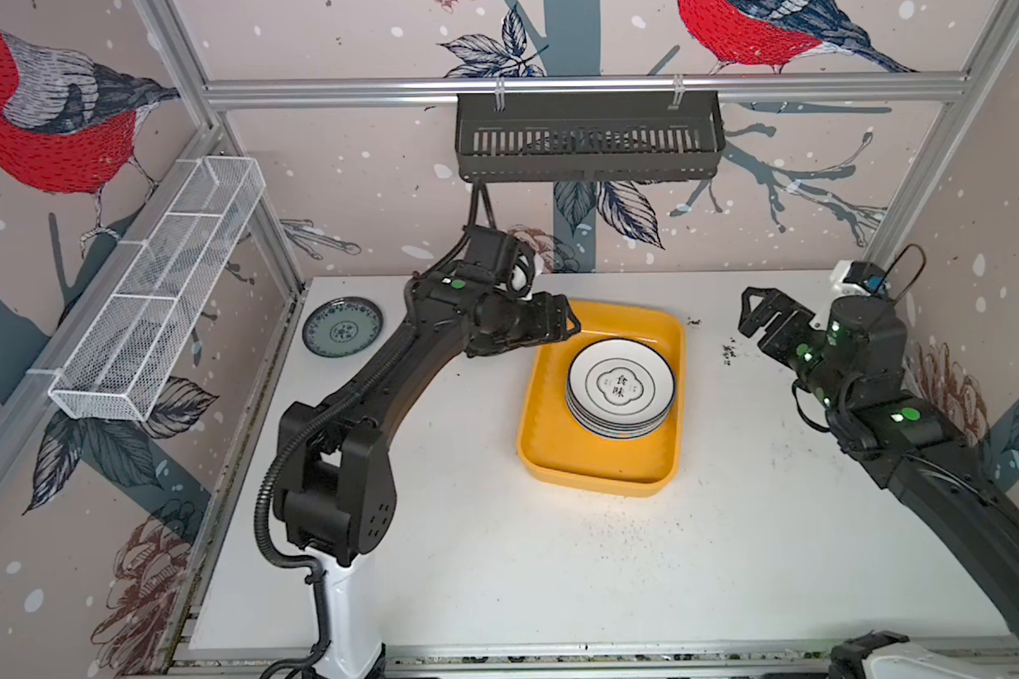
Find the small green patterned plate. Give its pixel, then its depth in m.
(344, 326), 1.151 m
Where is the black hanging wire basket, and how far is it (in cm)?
(502, 136), 95.2 cm
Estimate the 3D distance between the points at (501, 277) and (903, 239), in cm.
85.6
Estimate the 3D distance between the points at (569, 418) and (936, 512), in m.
0.541
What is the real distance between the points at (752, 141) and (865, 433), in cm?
64.6
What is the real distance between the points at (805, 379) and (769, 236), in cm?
63.0
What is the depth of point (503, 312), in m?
0.762
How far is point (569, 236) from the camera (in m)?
1.198
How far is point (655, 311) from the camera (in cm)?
111.7
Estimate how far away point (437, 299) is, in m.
0.658
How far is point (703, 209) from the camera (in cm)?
116.0
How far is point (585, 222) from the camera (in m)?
1.173
